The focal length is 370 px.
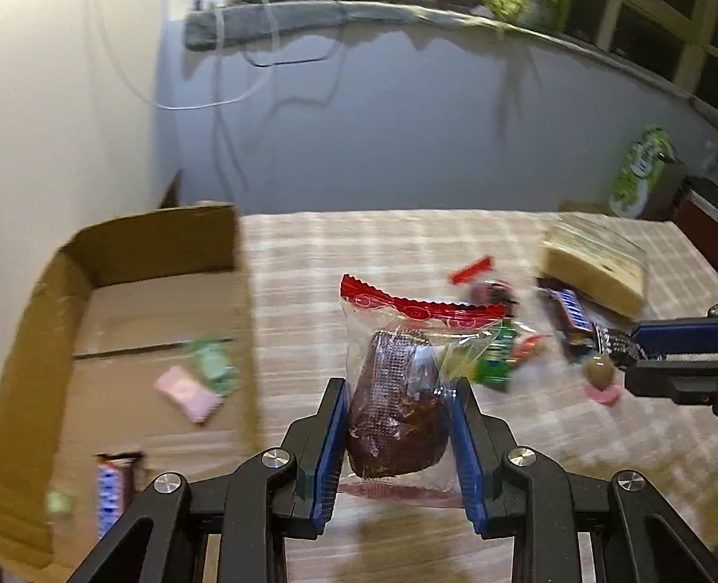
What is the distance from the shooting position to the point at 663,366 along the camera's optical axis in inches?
4.27

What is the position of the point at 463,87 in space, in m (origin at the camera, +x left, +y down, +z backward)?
(-0.206, -0.422, -0.652)

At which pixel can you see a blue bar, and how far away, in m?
(112, 486), 0.147 m

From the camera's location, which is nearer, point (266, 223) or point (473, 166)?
point (266, 223)

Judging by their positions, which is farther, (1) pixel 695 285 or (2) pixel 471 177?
(2) pixel 471 177

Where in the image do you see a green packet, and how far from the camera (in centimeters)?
(214,361), 23.2 centimeters

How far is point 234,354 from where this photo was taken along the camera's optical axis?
240 mm

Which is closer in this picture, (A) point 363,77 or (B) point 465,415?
(B) point 465,415

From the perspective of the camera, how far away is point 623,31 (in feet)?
3.557

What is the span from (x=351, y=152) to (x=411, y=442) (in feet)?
2.383

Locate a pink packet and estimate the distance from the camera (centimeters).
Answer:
(187, 393), 21.3 centimeters

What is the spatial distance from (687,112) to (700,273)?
0.782 m

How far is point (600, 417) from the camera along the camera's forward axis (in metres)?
0.215

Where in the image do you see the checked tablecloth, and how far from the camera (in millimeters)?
(346, 249), 328 millimeters

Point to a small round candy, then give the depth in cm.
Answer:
(601, 371), 23.0 cm

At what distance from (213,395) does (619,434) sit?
0.284 m

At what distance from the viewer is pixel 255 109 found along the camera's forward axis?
2.109 ft

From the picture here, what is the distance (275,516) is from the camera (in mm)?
67

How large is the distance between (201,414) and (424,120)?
698 millimetres

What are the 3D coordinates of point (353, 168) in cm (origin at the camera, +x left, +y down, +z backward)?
(1.5, -26.7, -76.9)

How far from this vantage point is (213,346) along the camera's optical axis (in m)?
0.241

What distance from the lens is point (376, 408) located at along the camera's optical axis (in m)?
0.101

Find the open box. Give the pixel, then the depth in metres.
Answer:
(124, 307), 0.262 metres
